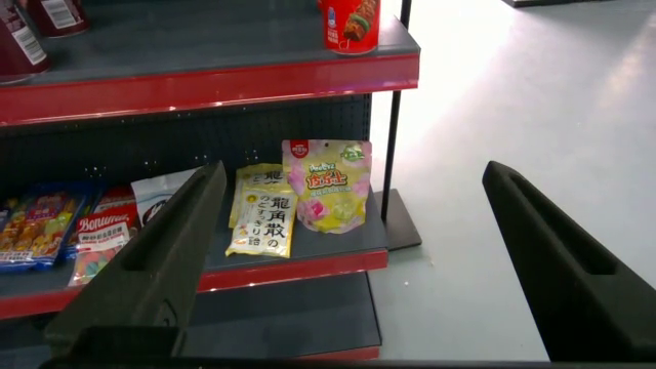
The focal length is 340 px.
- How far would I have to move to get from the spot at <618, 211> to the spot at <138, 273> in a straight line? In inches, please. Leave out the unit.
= 71.9
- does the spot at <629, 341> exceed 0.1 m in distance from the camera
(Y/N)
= N.
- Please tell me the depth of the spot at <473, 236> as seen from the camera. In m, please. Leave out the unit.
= 1.326
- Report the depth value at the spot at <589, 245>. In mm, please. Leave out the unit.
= 86
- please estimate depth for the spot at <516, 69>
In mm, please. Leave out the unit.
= 2127
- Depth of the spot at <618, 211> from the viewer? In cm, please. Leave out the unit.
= 140.4
